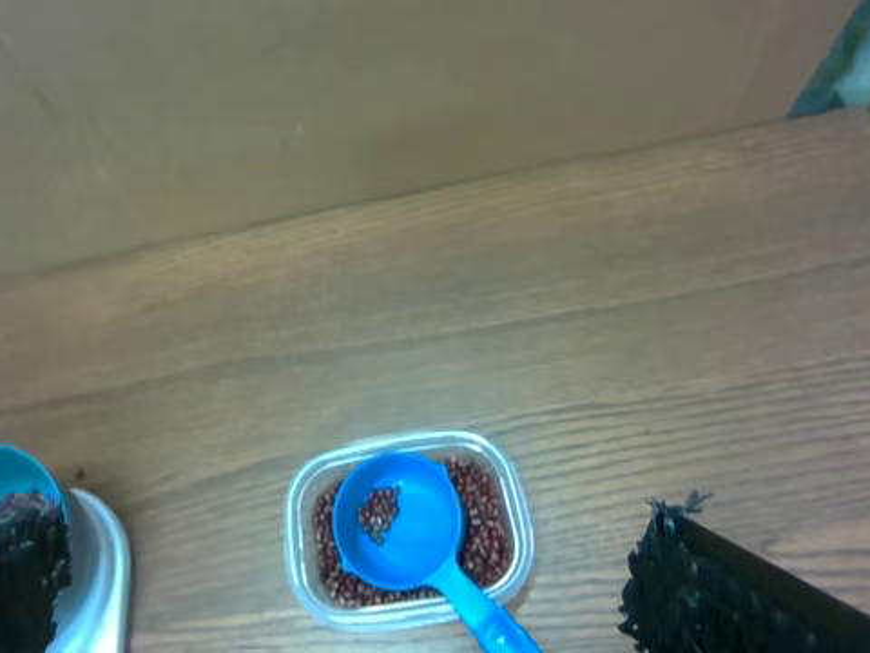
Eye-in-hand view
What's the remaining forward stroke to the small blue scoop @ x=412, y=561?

around 22.6 cm

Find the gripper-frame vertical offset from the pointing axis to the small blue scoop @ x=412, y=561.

24.3 cm down

